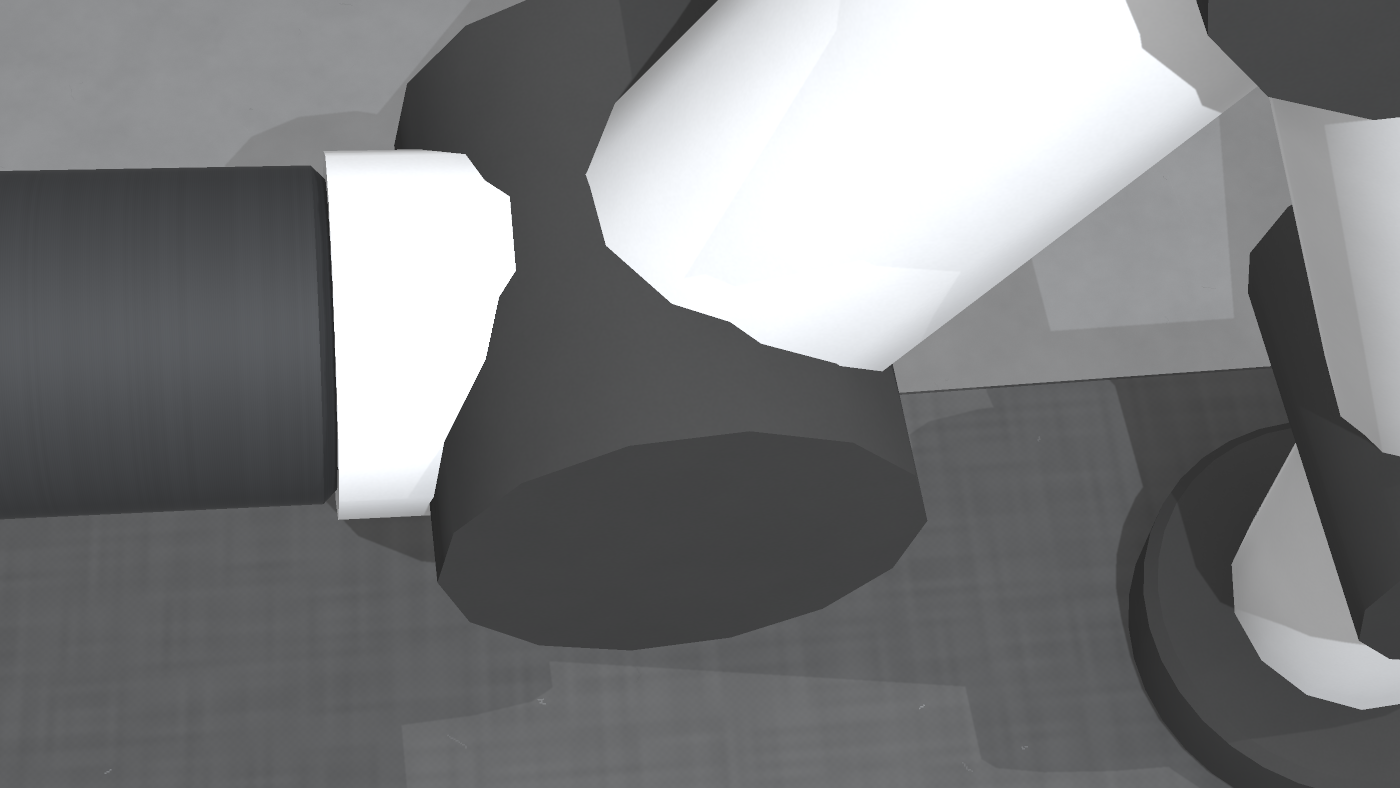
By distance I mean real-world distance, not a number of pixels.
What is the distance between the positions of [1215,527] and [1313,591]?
77 mm

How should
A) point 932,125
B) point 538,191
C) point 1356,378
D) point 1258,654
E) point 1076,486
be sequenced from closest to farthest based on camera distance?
point 932,125
point 538,191
point 1356,378
point 1258,654
point 1076,486

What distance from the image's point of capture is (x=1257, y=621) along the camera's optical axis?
69.7cm

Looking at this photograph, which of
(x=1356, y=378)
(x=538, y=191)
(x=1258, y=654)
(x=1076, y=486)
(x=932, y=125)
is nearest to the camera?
(x=932, y=125)

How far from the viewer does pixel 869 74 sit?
383mm

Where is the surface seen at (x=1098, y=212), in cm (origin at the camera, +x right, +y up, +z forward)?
(32.8, 14.9, 177.2)

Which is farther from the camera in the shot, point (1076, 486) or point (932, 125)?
point (1076, 486)

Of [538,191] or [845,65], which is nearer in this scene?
[845,65]

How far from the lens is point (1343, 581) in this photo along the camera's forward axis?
1.936 feet

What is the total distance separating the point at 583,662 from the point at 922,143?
1.272ft

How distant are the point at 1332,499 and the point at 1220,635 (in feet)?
0.451

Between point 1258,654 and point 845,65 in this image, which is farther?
point 1258,654

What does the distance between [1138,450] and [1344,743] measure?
0.137m

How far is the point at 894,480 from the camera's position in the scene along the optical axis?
1.442 feet

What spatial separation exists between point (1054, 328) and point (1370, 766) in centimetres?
104.6

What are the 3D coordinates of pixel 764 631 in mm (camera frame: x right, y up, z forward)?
(22, -82, 745)

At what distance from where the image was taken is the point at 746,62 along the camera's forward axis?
1.323 ft

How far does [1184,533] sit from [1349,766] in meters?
0.093

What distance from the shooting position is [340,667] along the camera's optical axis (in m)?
0.736

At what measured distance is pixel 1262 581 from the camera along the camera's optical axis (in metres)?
0.683

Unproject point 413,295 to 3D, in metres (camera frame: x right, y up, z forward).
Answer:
(-0.058, 0.020, 0.433)

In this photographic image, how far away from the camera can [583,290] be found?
1.403ft

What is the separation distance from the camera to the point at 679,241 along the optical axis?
0.419 metres
